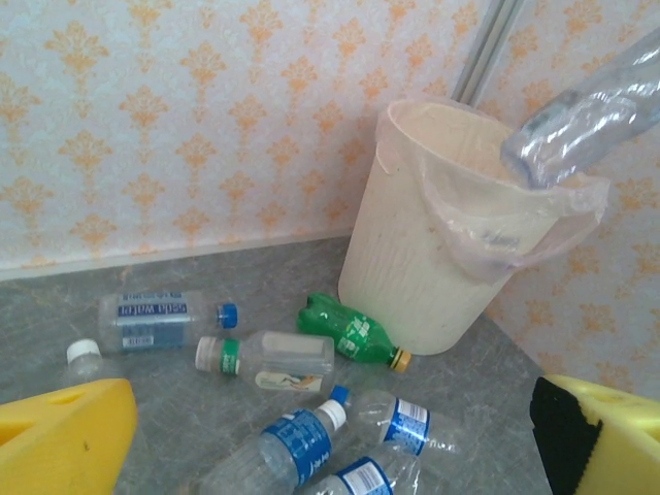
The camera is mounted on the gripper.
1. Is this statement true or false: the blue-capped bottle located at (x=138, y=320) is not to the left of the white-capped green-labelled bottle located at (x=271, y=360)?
false
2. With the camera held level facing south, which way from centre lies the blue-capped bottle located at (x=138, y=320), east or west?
east
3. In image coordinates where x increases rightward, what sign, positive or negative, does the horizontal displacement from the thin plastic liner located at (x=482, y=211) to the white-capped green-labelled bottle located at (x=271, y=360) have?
negative
